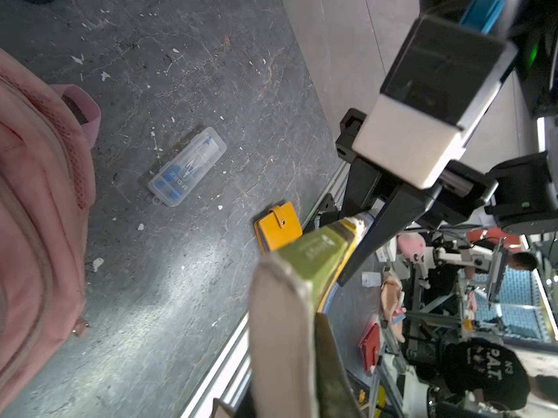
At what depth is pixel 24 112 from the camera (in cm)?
17.7

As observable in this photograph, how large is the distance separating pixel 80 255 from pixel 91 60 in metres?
0.210

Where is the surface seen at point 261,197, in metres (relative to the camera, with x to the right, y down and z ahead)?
(-0.032, -0.021, 0.446)

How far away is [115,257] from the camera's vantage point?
0.897 ft

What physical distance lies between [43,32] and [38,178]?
0.167 meters

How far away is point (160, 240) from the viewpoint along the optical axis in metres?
0.309

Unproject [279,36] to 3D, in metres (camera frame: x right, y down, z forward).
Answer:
(0.002, -0.394, 0.557)

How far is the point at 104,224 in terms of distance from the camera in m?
0.269

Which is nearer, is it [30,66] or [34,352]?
[34,352]

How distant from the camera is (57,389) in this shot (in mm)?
233

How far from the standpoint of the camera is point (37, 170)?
0.187m

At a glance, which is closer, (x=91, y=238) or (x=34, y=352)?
(x=34, y=352)

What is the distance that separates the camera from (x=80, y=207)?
214mm

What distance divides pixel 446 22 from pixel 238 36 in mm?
484

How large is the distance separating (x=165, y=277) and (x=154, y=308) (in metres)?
0.034

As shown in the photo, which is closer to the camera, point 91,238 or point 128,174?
point 91,238

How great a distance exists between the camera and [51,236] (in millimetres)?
191
